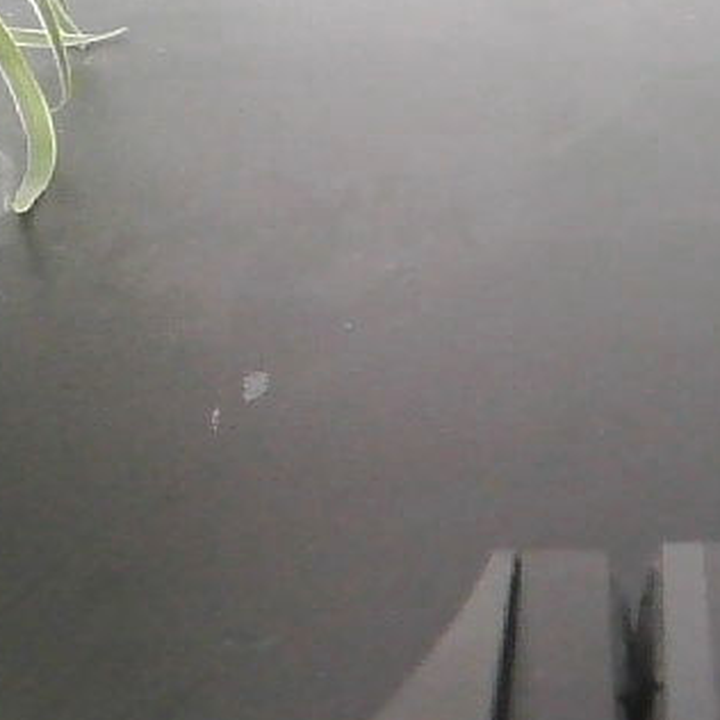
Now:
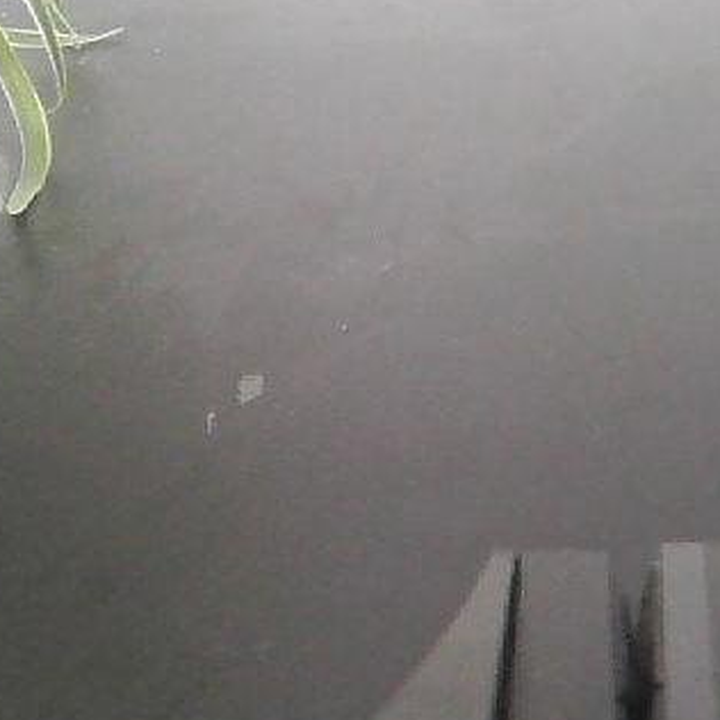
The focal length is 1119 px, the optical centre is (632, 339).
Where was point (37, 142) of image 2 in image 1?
[42, 141]
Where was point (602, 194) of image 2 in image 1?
[605, 193]
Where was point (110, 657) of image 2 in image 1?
[115, 653]
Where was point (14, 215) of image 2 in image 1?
[20, 213]
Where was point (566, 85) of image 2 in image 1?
[568, 84]
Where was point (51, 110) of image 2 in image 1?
[55, 109]
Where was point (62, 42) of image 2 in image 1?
[67, 41]
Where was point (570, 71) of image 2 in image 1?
[573, 71]
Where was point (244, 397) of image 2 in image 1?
[249, 395]
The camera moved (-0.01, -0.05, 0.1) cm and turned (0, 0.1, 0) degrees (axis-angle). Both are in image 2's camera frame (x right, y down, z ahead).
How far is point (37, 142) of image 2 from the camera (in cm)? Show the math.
Match in image 1: (42, 141)
Lens distortion: small
Without the rotation = (42, 141) rotated by (0, -0.1, 0) degrees = (40, 141)
Shift in x = 40 - 37 = 3 px, too small to triangulate
Estimated depth ≈ 49.3 cm
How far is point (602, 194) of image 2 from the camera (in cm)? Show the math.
Match in image 1: (605, 193)
Lens distortion: small
Without the rotation = (605, 193) rotated by (0, -0.1, 0) degrees = (603, 193)
Shift in x = 603 - 602 = 1 px, too small to triangulate
Estimated depth ≈ 46.2 cm
